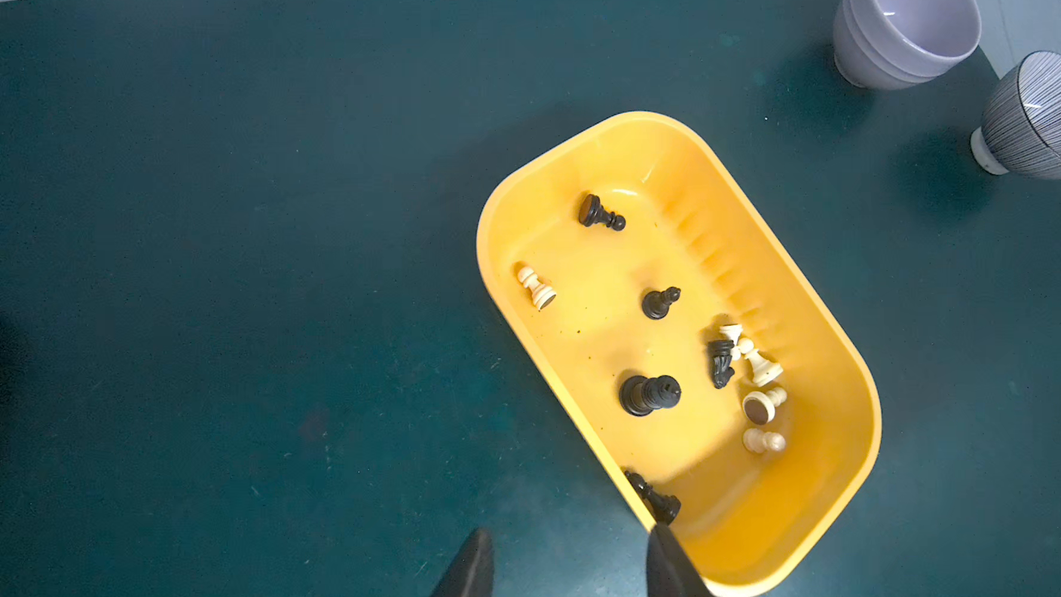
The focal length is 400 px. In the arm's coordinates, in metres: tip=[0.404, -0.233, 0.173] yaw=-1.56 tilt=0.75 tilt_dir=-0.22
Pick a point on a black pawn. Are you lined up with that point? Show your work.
Black pawn: pixel (655, 304)
Spot straight below the gripper: (514, 489)
Gap right in the picture ~ 0.090 m
Gap up in the picture ~ 0.112 m
Picture right, in the arm's axes = (cos(yaw), sin(yaw)) = (cos(-1.56), sin(-1.56)) = (0.011, -1.000)
Picture up, in the arm's axes = (-sin(yaw), cos(yaw)) = (1.000, 0.011)
Move = gap right * picture right + gap up * picture up = 0.090 * (0.011, -1.000) + 0.112 * (1.000, 0.011) = (0.113, -0.089) m
New position = tip + move = (0.404, -0.233) + (0.113, -0.089) = (0.517, -0.322) m
Length of the move = sqrt(0.113**2 + (-0.089)**2) = 0.144 m
Lined up (within 0.02 m)? 0.144 >= 0.02, so no
